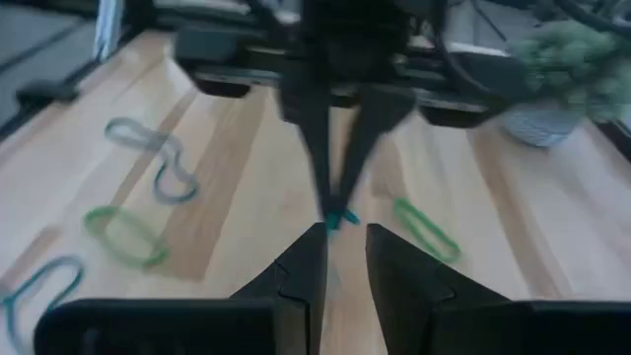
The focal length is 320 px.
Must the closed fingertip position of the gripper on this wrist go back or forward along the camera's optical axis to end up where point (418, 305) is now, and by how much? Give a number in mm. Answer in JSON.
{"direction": "back", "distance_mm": 44}

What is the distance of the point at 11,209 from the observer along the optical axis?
10.12 inches

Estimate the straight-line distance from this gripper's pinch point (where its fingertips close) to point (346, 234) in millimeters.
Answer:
179

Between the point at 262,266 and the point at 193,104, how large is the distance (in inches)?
9.38

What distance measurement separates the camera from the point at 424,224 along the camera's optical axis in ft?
1.00

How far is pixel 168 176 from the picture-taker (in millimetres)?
305

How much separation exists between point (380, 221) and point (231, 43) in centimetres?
20.2

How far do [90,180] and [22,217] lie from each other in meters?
0.05

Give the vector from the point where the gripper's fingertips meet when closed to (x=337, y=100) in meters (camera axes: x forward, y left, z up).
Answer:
(0.072, -0.001, 0.064)

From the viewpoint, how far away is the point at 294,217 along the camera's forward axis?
29.1 cm

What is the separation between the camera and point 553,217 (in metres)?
0.33

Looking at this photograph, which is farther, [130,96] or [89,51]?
[89,51]

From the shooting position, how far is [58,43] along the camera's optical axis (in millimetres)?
444

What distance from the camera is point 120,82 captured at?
1.321 ft

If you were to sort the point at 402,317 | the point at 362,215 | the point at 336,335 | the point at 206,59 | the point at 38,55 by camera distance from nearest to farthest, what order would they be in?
the point at 402,317
the point at 206,59
the point at 336,335
the point at 362,215
the point at 38,55

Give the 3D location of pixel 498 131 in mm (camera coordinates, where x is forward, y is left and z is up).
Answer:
(439, -250, 66)

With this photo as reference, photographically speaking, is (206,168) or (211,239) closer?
(211,239)

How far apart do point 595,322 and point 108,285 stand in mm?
268

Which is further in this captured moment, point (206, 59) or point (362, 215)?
point (362, 215)

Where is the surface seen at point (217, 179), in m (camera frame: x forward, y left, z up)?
(0.309, 0.096, 0.000)

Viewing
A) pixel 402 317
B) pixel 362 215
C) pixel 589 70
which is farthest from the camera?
pixel 589 70

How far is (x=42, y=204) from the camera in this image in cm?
26.5

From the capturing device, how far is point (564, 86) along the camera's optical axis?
0.35 m

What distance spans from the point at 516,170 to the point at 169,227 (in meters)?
0.39

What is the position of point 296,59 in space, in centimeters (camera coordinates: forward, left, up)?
(16.9, 1.1, 6.3)

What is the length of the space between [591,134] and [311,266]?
574 millimetres

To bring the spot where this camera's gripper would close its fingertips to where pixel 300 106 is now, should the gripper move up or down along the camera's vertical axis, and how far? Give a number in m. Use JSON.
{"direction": "up", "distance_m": 0.057}
